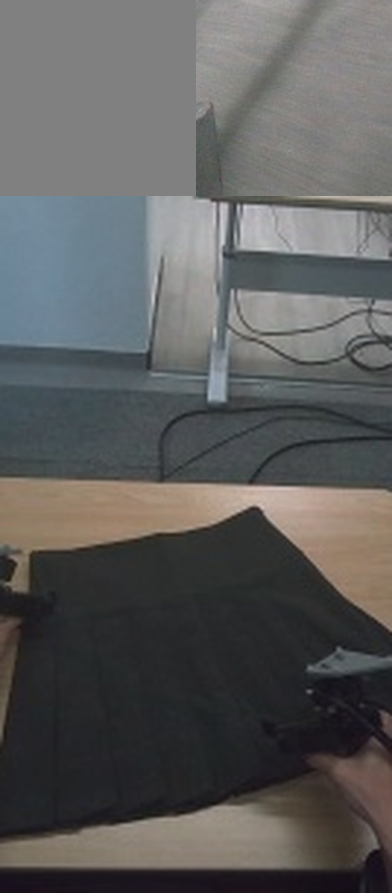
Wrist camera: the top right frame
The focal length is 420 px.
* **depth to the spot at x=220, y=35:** 184 millimeters.
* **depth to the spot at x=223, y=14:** 189 millimeters.
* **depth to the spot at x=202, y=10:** 194 millimeters.
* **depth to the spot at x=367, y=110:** 151 millimeters.
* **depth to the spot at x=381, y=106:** 150 millimeters.
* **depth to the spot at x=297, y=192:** 144 millimeters.
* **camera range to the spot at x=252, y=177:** 150 millimeters.
